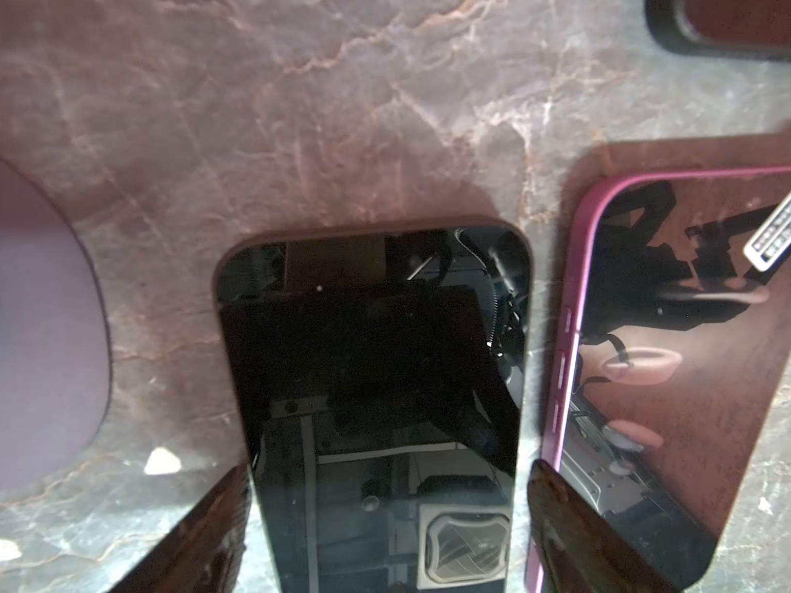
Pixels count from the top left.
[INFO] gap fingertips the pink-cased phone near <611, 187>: 3.5 inches.
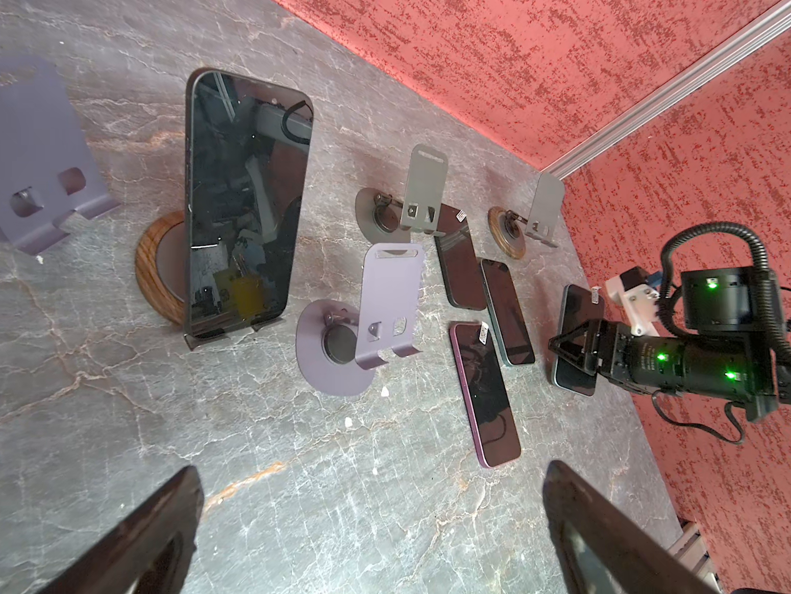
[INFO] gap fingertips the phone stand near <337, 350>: 8.3 inches.
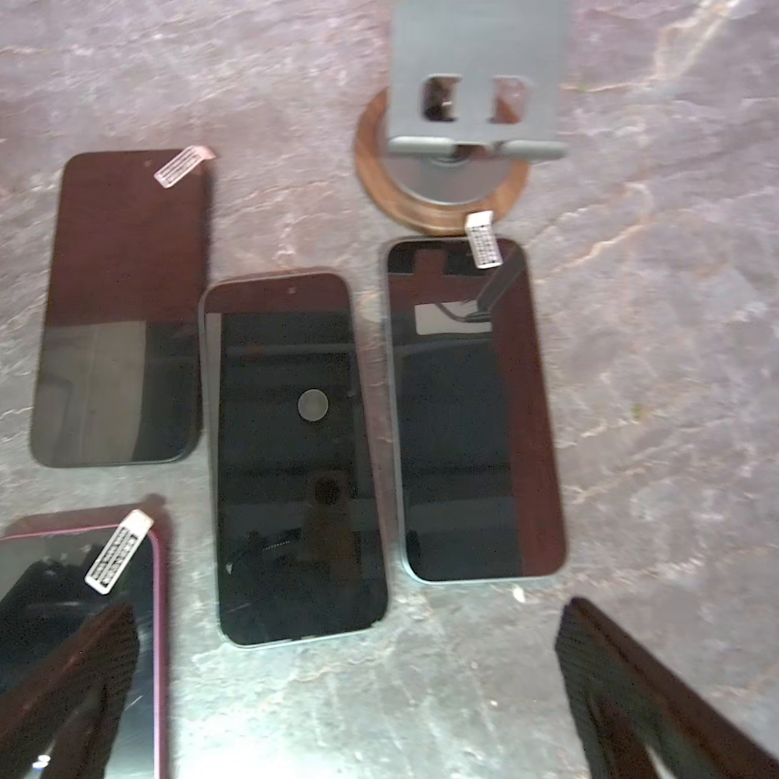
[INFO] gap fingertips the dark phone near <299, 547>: 3.5 inches.
